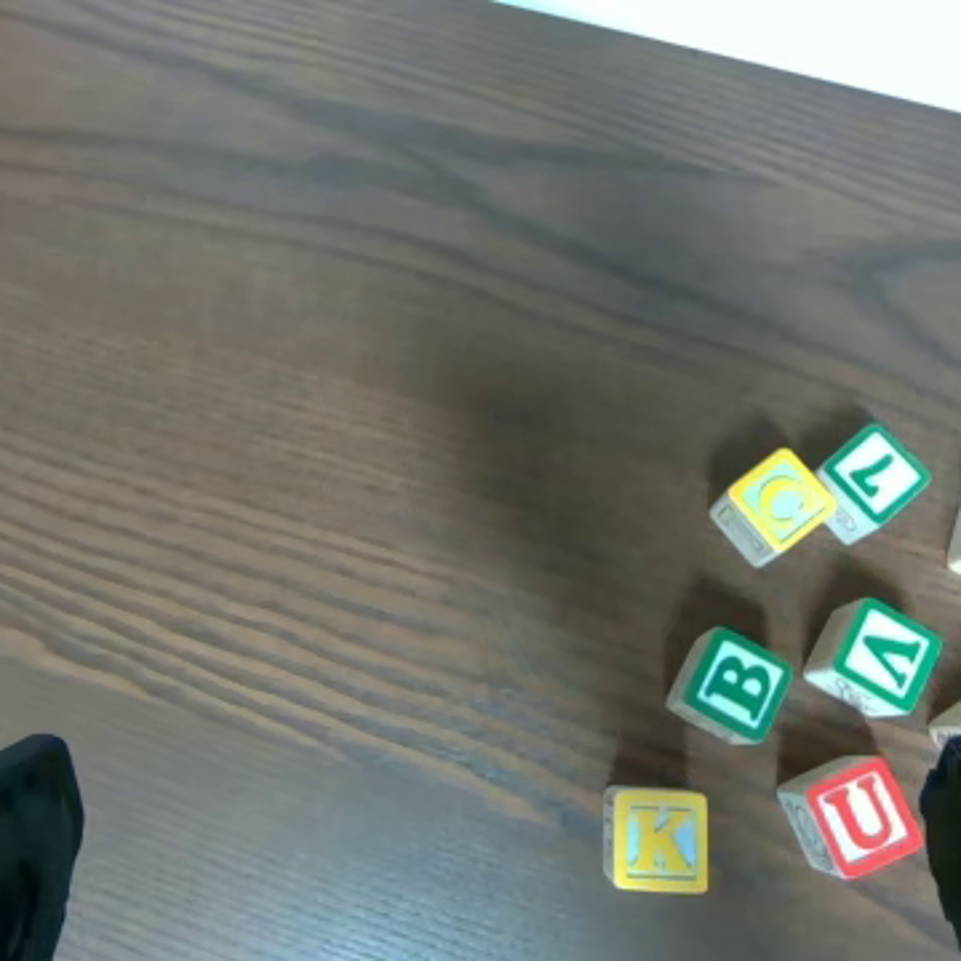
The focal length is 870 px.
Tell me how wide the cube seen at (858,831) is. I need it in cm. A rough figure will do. 4 cm
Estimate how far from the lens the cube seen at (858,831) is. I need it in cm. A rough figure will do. 28 cm
